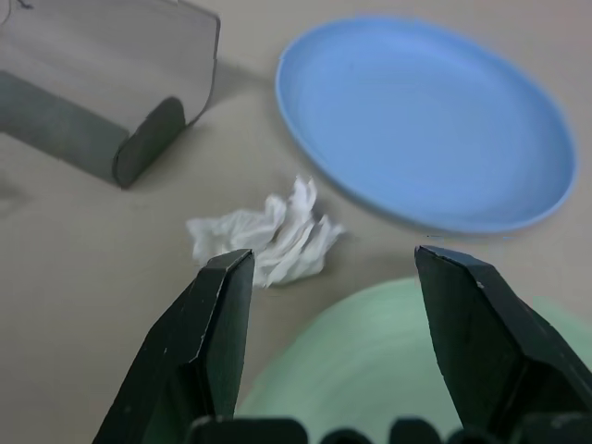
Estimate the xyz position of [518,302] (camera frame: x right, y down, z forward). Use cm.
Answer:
(4.3, 1.5, 6.8)

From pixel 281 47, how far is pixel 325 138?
0.086 metres

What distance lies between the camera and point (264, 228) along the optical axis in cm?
16.3

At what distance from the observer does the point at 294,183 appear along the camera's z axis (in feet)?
0.588

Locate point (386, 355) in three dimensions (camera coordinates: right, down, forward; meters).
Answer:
(0.038, 0.054, 0.146)

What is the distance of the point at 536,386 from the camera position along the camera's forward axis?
61mm

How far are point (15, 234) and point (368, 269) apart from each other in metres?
0.155

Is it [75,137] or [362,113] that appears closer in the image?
[75,137]

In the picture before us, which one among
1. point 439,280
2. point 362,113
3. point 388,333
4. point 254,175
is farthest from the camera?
point 362,113

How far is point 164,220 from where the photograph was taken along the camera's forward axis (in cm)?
16.7

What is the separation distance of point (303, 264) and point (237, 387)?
8.4cm

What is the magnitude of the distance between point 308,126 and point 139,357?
17.7 cm

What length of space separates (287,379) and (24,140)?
0.551 ft

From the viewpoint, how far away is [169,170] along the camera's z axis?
0.182 meters

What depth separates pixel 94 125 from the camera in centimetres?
17.0

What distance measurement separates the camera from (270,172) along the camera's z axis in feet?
0.636

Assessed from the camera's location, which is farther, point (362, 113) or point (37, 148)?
point (362, 113)

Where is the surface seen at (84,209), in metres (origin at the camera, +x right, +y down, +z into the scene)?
(-0.093, -0.005, 0.164)

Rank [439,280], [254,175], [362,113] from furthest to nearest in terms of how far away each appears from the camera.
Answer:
[362,113] → [254,175] → [439,280]

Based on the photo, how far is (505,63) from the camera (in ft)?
0.926

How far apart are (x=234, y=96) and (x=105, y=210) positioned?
99 millimetres

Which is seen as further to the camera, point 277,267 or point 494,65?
point 494,65

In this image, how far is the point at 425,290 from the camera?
0.321 ft
